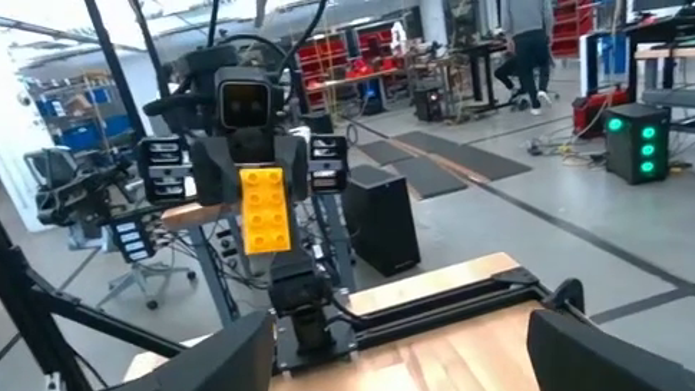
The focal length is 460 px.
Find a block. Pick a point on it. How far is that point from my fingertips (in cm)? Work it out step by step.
Where the fingertips would meet: pixel (405, 333), depth ≈ 10.9 cm
Block: pixel (264, 209), depth ≈ 36.7 cm
Ahead = object depth - fingertip depth = 36.7 - 10.9 = 25.8 cm
Right of the fingertips ≈ -8.7 cm
Down from the fingertips ≈ -5.4 cm
Total distance = sqrt(ahead^2 + right^2 + down^2) = sqrt(25.8^2 + (-8.7)^2 + (-5.4)^2) = 27.8 cm
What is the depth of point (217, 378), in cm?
7.5
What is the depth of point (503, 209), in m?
3.357
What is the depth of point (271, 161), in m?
0.441
